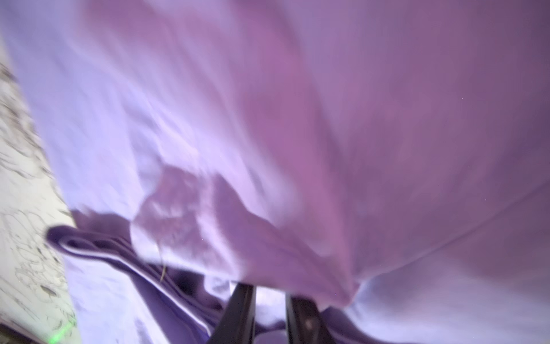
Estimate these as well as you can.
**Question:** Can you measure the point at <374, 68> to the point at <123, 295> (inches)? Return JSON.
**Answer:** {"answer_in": 7.5}

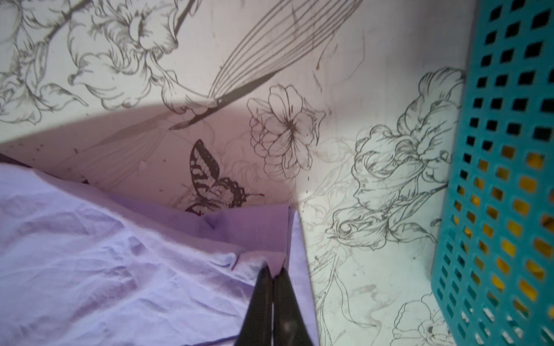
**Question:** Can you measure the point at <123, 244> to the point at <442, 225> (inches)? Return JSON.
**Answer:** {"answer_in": 10.3}

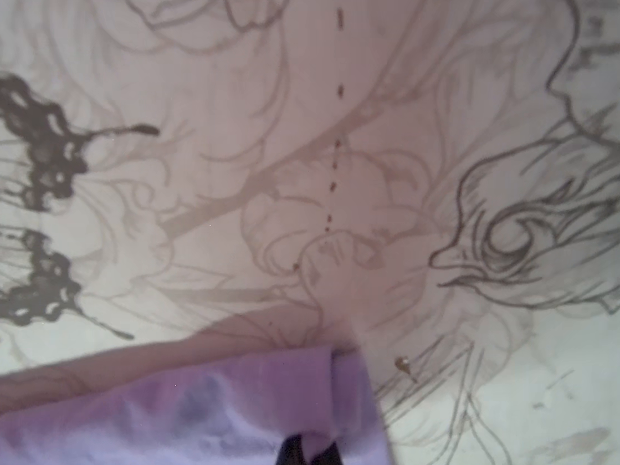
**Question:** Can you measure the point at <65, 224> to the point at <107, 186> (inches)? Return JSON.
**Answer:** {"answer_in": 0.5}

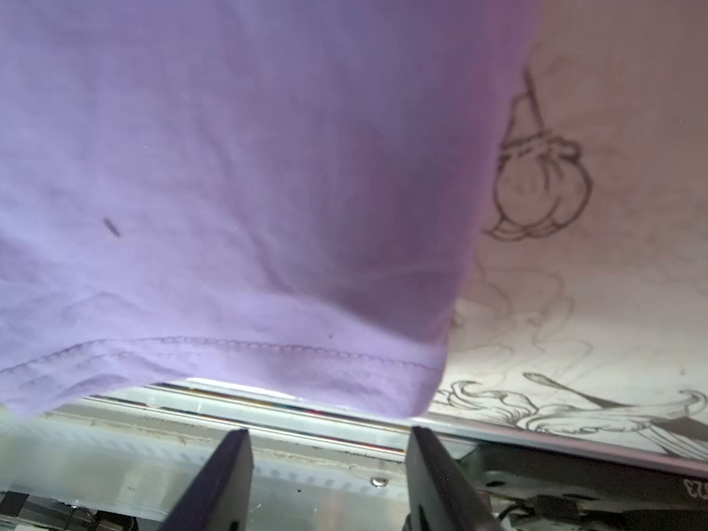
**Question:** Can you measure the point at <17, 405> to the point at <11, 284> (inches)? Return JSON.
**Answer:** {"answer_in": 2.2}

